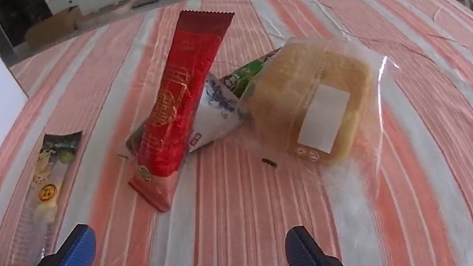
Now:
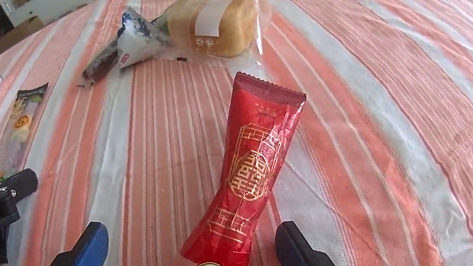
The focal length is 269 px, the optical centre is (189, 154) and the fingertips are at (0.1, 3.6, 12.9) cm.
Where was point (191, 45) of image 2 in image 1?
[287, 148]
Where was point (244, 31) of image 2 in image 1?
[355, 137]
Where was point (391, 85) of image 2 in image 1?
out of view
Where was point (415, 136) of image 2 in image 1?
out of view
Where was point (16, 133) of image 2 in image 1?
[42, 209]
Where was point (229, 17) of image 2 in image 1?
[346, 125]
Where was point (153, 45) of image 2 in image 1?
[229, 123]
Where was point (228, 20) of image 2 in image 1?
[344, 128]
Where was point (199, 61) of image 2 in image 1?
[289, 168]
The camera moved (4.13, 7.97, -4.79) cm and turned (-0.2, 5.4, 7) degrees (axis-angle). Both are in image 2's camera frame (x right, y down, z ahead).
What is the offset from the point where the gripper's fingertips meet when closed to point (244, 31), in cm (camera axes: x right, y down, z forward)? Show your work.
Match in image 1: (355, 137)
Lens distortion: too large to triangulate
Estimated depth ≈ 18.7 cm
Right of the camera ≈ 4.3 cm
Down from the camera ≈ -9.5 cm
Offset = (right, down, depth) - fingertips = (4.3, -9.5, 18.7) - (0.1, 3.6, 12.9) = (4.2, -13.1, 5.8) cm
Is that point where the fingertips would close? no
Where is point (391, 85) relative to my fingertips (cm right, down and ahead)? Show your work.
Match in image 1: out of view, so can't triangulate
Estimated depth ≈ 15.4 cm
Right of the camera ≈ 15.1 cm
Down from the camera ≈ -5.2 cm
Offset = (right, down, depth) - fingertips = (15.1, -5.2, 15.4) - (0.1, 3.6, 12.9) = (15.0, -8.8, 2.5) cm
Is that point where the fingertips would close? no
